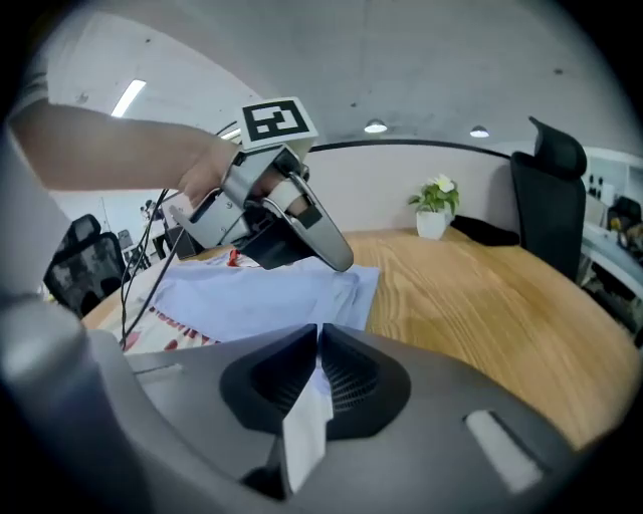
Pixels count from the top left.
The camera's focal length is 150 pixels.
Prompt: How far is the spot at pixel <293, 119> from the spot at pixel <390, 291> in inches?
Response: 9 in

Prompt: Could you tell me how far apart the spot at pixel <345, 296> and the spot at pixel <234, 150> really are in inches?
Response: 7 in

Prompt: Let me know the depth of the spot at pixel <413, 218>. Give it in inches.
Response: 16 in

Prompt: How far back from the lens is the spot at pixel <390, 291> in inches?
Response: 8 in

